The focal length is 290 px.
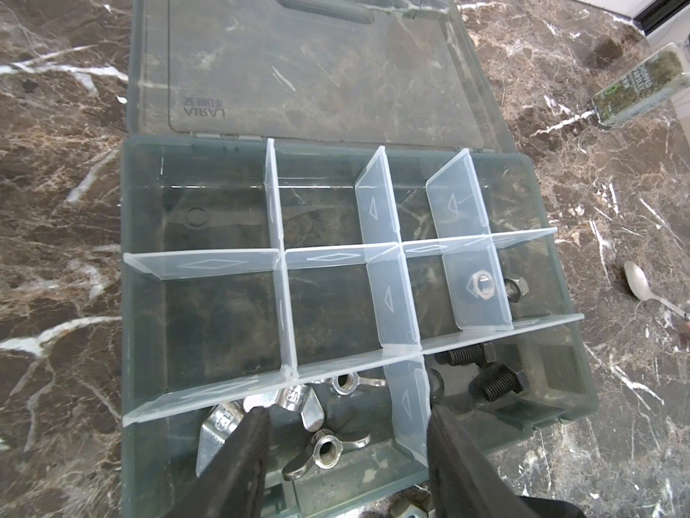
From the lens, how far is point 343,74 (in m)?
0.269

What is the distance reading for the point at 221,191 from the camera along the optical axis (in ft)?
0.685

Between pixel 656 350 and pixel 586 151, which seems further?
pixel 586 151

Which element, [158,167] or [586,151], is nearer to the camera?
[158,167]

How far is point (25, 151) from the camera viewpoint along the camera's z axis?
18.0 centimetres

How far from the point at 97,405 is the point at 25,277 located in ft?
0.262

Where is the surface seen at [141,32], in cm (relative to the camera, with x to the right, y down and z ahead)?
(-15.2, -15.9, 21.8)

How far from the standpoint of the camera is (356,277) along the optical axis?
22.7cm

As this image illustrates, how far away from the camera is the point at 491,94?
32.5cm

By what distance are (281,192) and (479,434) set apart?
0.705 feet

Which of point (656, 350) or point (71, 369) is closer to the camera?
point (71, 369)

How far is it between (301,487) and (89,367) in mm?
138

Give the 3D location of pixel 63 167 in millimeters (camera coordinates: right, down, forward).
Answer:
(-178, -54, 185)

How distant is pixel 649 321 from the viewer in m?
0.327

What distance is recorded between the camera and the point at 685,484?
0.954 feet

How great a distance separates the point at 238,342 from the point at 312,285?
61 mm

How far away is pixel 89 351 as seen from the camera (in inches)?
6.65

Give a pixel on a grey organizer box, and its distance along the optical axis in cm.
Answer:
(127, 314), 13.8 cm
